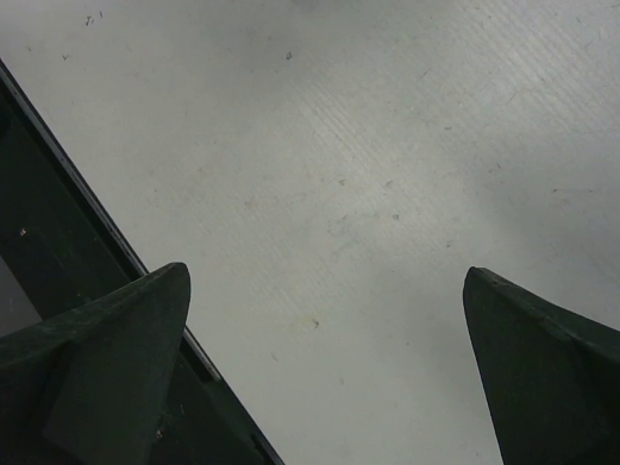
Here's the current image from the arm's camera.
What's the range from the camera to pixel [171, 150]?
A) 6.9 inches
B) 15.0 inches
B)
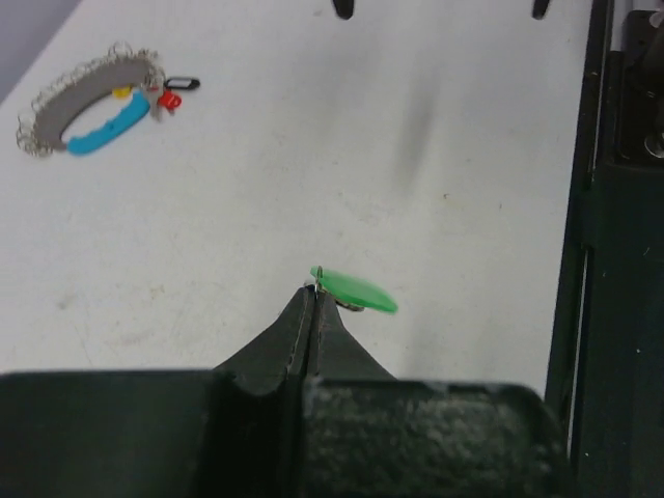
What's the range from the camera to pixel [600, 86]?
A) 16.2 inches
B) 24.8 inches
A)
